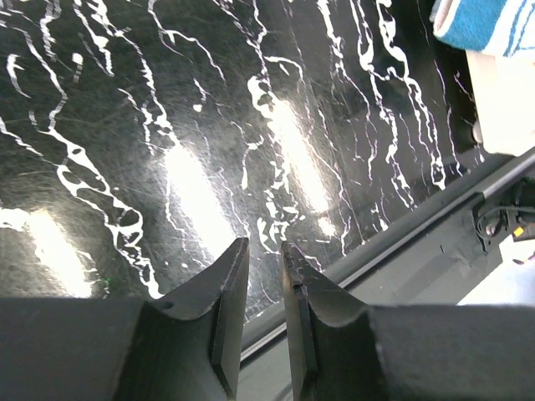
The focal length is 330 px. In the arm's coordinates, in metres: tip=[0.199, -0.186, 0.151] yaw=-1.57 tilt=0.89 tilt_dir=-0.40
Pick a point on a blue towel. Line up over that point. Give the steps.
Blue towel: at (489, 27)
Going straight down, the gripper lands at: (192, 214)
Gap right in the image ~ 0.265 m
Gap up in the image ~ 0.180 m
Image right, in the arm's axes = (cos(yaw), sin(yaw)) = (cos(-1.57), sin(-1.57)) = (0.001, -1.000)
Image up, in the arm's axes = (-sin(yaw), cos(yaw)) = (1.000, 0.001)
Move = gap right * image right + gap up * image up = 0.265 * (0.001, -1.000) + 0.180 * (1.000, 0.001) = (0.180, -0.265) m
New position = tip + move = (0.199, -0.186) + (0.180, -0.265) = (0.379, -0.451) m
Distance to move = sqrt(0.180**2 + (-0.265)**2) = 0.320 m
Lined up before the move (within 0.02 m)? 0.320 >= 0.02, so no
